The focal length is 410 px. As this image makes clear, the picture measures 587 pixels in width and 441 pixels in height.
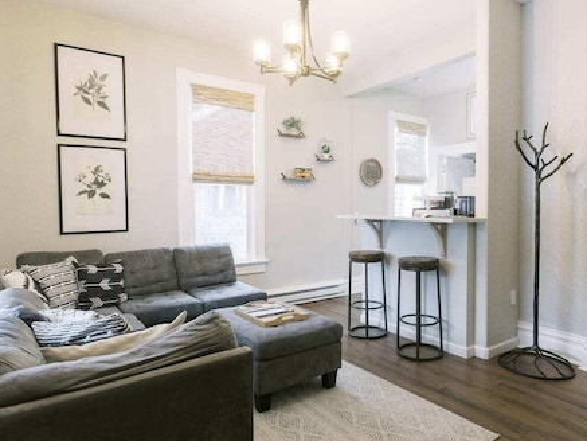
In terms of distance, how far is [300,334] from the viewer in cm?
271

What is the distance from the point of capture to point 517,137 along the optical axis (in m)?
3.30

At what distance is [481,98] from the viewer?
3.24 metres

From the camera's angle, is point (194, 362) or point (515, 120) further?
point (515, 120)

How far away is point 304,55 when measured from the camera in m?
2.88

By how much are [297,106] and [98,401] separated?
446cm

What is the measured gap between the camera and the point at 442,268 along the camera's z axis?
3.47m

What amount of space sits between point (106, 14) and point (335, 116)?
2.83 m

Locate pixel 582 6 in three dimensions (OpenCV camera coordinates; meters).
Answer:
(2.27, -1.69, 2.96)

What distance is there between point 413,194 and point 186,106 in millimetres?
3783

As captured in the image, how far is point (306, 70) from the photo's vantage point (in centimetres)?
288

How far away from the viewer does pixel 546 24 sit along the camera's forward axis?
3218 mm

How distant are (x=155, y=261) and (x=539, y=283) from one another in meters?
3.49

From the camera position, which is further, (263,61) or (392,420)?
(263,61)

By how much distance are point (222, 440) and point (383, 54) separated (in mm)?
4398

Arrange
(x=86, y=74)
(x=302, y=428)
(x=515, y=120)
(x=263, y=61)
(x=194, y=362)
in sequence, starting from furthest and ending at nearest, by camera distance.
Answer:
(x=86, y=74)
(x=515, y=120)
(x=263, y=61)
(x=302, y=428)
(x=194, y=362)

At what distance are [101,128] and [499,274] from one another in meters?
3.89

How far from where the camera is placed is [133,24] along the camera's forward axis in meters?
4.20

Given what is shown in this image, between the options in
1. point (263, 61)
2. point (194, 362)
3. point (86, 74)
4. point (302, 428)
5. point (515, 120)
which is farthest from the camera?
point (86, 74)

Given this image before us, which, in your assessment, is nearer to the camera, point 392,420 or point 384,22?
point 392,420

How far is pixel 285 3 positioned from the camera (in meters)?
3.60

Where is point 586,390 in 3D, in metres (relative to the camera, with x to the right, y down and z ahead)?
(2.01, 1.17, 2.61)

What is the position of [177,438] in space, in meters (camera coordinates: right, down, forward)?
(-0.37, 0.71, 1.39)
